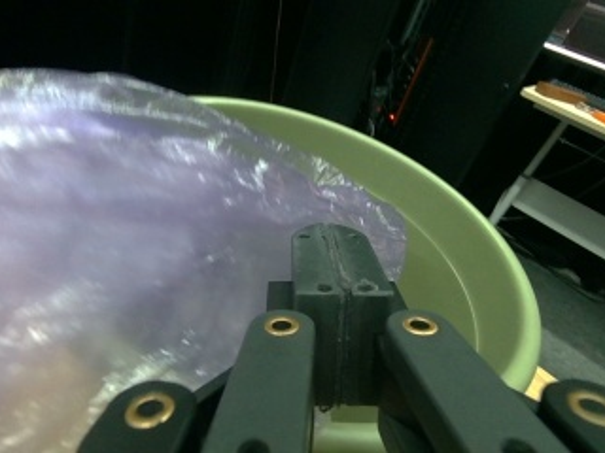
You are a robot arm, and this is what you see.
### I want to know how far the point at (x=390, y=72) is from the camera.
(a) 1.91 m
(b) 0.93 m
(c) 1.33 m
(a)

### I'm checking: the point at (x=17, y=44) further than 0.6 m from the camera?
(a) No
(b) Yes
(b)

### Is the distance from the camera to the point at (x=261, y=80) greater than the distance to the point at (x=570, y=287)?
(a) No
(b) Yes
(a)

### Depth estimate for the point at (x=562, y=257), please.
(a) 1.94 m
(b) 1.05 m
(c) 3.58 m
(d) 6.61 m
(a)

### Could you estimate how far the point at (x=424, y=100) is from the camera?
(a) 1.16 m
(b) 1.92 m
(b)

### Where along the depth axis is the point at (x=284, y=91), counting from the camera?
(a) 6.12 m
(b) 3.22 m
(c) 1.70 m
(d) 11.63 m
(c)

